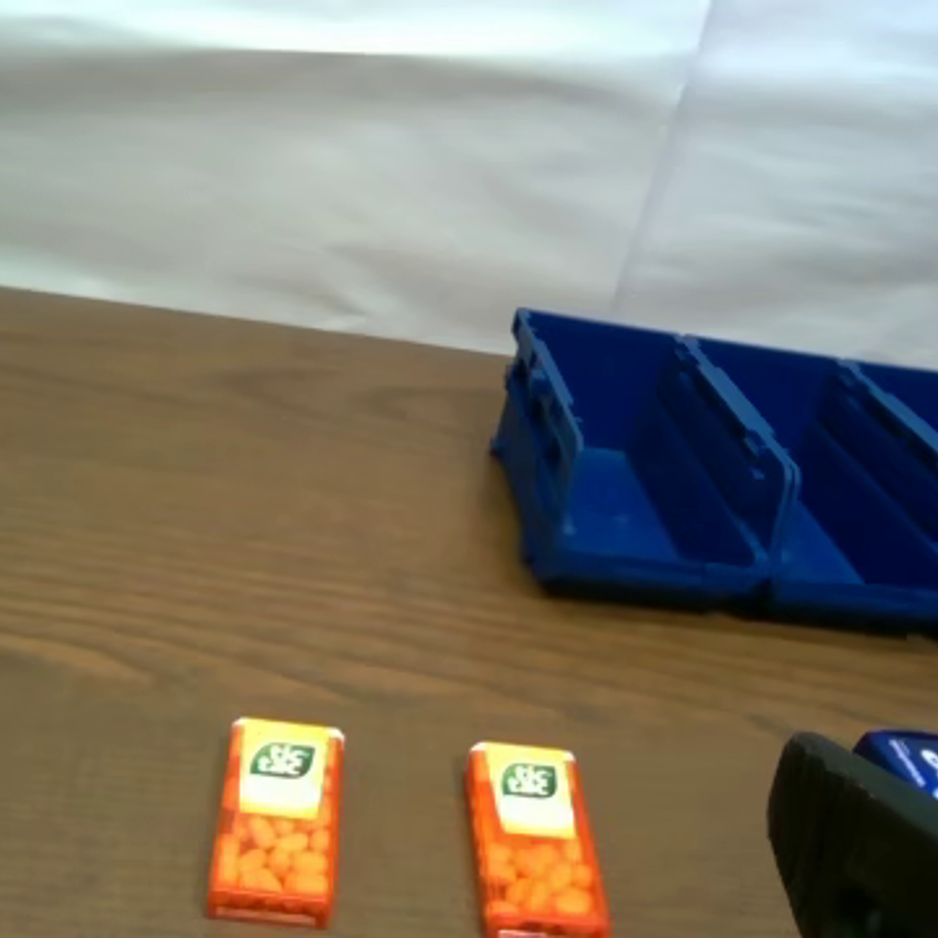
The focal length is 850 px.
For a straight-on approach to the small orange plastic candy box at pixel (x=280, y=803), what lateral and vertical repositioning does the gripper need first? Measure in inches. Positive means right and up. (-1.2, -5.5)
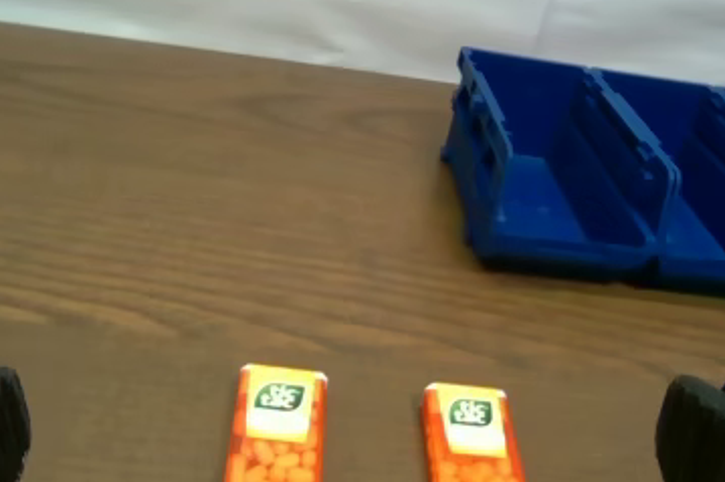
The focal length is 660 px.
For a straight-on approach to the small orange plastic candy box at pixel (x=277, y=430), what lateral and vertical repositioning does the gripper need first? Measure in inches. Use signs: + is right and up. (-1.2, -5.5)
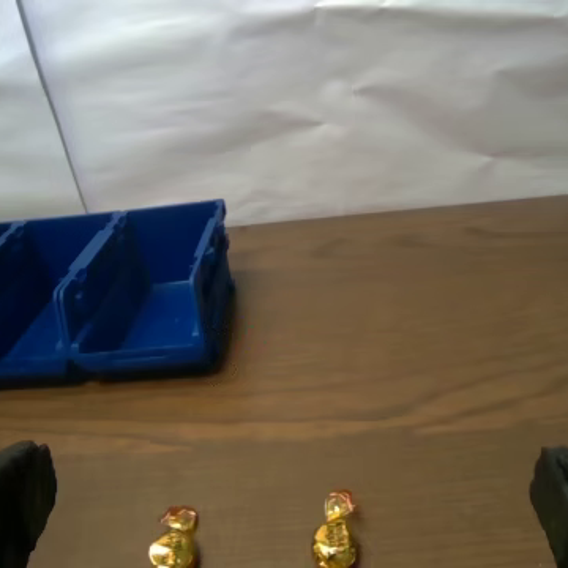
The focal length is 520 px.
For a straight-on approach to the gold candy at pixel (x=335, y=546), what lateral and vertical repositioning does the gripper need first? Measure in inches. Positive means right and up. (+0.6, -6.1)
